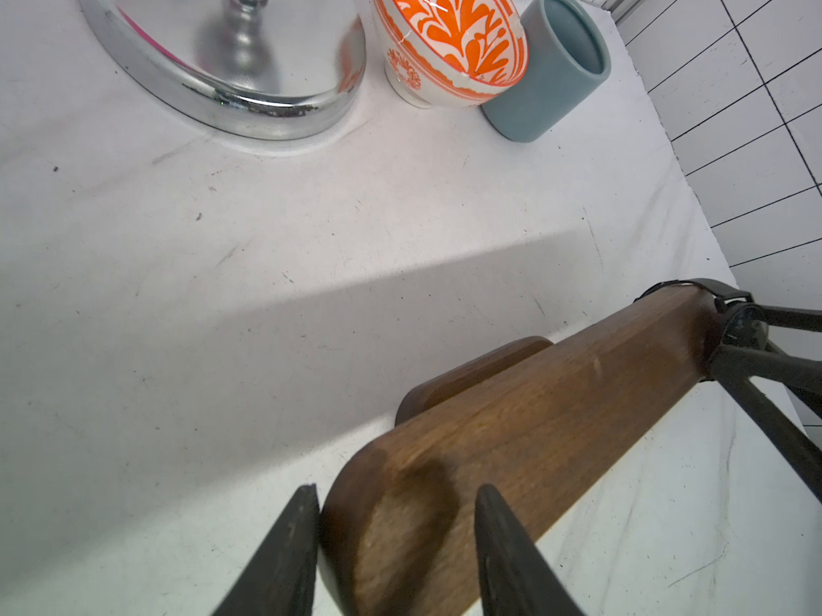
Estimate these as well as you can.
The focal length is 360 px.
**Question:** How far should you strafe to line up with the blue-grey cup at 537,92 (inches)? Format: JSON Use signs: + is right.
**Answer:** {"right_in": 4}

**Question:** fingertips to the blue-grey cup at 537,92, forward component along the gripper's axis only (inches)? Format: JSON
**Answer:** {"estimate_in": 9}

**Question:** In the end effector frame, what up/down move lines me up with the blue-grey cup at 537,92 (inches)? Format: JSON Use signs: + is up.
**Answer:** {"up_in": 4}

